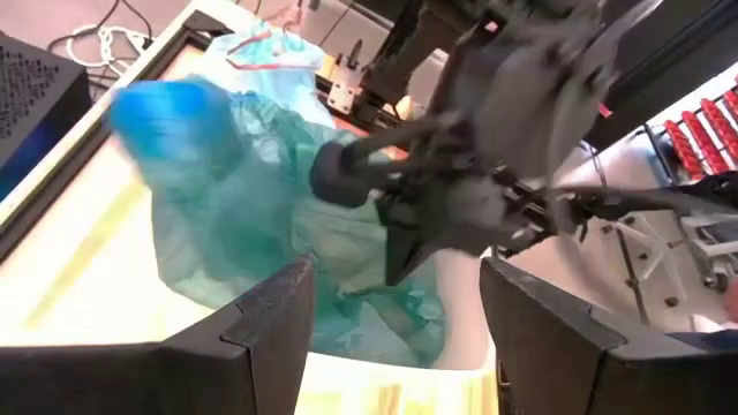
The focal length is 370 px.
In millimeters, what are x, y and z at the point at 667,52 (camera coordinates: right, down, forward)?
(478, -258, 598)

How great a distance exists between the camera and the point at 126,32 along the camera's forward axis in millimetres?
1559

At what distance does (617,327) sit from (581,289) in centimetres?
249.9

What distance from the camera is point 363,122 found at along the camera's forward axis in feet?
2.636

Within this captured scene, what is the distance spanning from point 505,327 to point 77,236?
0.550 meters

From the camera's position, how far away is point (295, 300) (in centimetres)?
8.2

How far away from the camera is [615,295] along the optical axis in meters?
2.339

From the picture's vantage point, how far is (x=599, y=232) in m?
2.646

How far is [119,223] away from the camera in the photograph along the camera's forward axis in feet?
1.627

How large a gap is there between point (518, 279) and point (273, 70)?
625 millimetres

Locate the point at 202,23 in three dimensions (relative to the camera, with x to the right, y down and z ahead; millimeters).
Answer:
(-329, -364, 718)

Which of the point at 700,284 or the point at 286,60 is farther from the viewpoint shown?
the point at 700,284

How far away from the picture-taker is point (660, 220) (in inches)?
116.11

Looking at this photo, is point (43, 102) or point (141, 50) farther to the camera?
point (141, 50)

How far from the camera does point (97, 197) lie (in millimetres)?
499

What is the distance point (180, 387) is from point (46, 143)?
0.932m

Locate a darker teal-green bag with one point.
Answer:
(260,213)

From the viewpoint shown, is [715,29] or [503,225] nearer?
[503,225]
